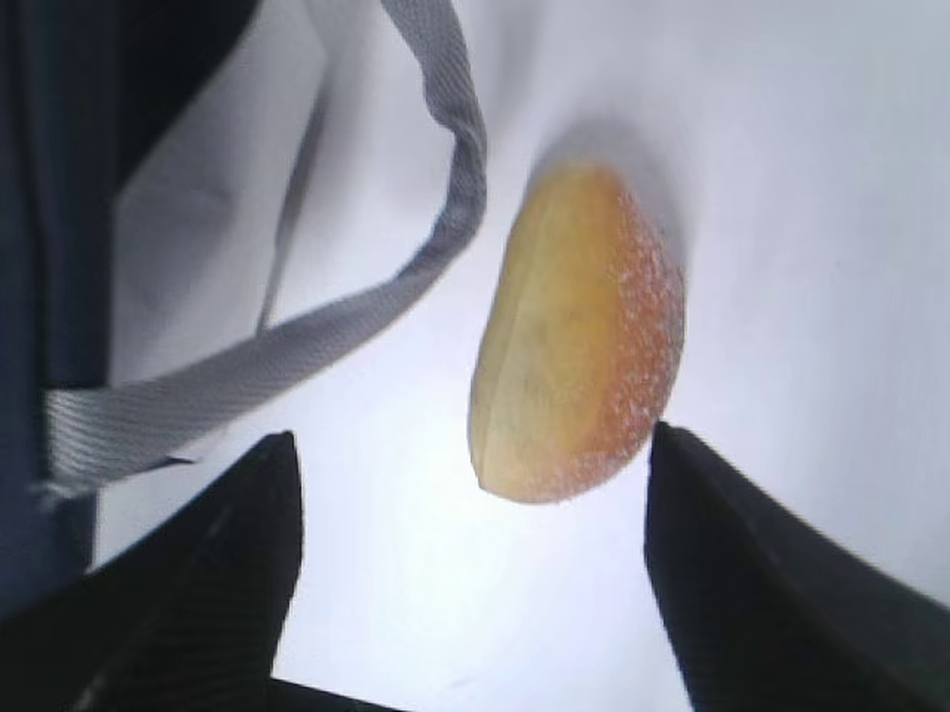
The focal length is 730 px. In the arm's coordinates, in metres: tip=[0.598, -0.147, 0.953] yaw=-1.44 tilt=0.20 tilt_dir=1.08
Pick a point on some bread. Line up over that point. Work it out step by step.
Bread: pixel (579, 334)
Spot straight below the gripper: (522, 311)
Error right in the image ≈ 0.017 m
Error up in the image ≈ -0.005 m
Image right, in the arm's axes = (cos(yaw), sin(yaw)) = (cos(-1.44), sin(-1.44)) = (0.130, -0.991)
Image up, in the arm's axes = (-sin(yaw), cos(yaw)) = (0.991, 0.130)
Move = error right × image right + error up × image up = 0.017 × (0.130, -0.991) + (-0.005) × (0.991, 0.130) = (-0.003, -0.017) m
New position = tip + move = (0.598, -0.147) + (-0.003, -0.017) = (0.595, -0.164) m
Length of the move = √((-0.003)² + (-0.017)²) = 0.017 m
Lined up to begin with (within 0.02 m)? 0.017 < 0.02, so yes
